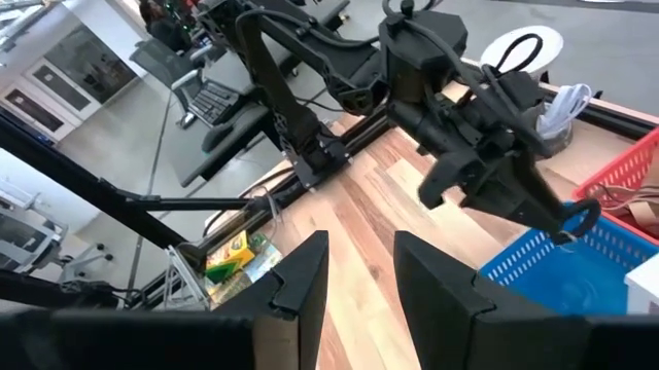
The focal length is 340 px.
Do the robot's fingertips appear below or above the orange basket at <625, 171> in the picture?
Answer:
below
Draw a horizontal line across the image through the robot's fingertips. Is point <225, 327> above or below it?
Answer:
below
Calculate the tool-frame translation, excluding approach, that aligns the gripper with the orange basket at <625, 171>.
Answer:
right: 33.9 centimeters and down: 6.4 centimeters
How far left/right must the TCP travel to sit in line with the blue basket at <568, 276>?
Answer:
right: 26.8 centimeters
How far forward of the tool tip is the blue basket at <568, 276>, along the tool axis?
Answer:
22.9 centimeters
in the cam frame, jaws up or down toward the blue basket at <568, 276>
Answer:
down
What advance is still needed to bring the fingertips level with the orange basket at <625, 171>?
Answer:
27.8 centimeters
